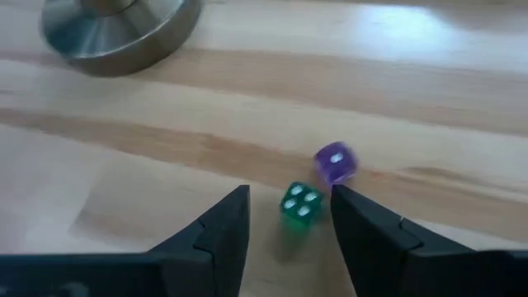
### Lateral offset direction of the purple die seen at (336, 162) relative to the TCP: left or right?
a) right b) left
a) right

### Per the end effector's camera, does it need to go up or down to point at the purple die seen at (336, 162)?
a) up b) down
a) up

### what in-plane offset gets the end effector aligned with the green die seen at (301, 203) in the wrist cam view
0.002 meters right and 0.002 meters down

